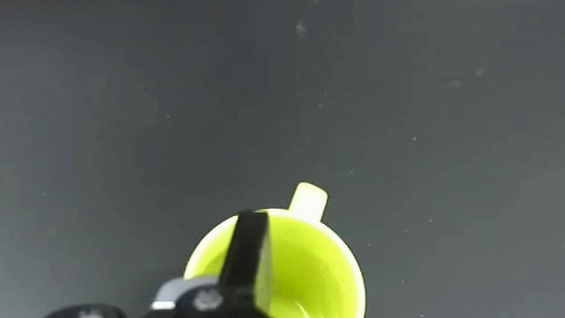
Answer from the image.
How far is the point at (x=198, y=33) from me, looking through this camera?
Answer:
50.3 centimeters
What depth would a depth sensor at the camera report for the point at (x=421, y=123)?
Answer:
49.4 centimeters
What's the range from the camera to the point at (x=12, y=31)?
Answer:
47.8 centimeters
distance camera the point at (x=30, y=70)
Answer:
46.4 centimeters
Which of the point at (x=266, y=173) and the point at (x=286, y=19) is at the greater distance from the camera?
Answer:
the point at (x=286, y=19)
